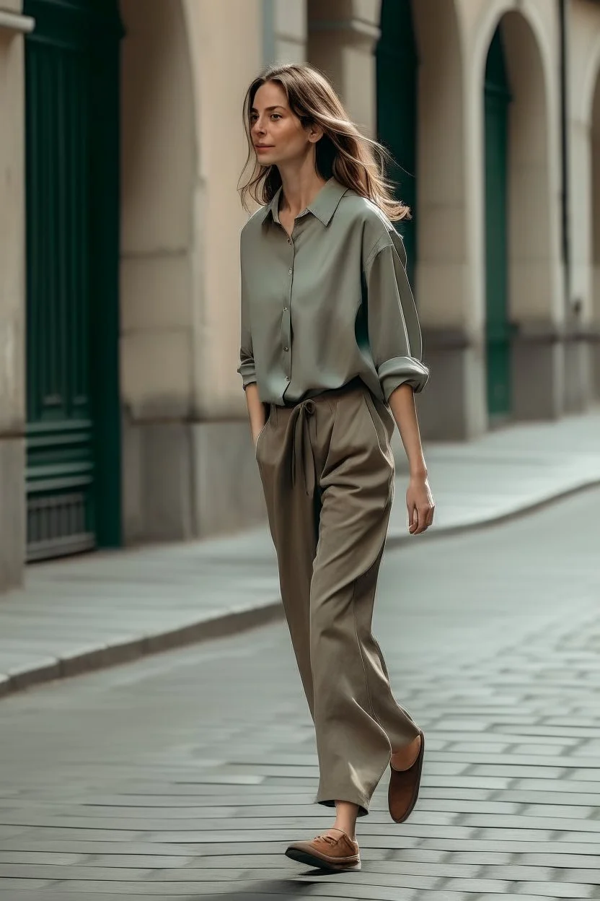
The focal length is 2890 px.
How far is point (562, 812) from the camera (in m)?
7.957
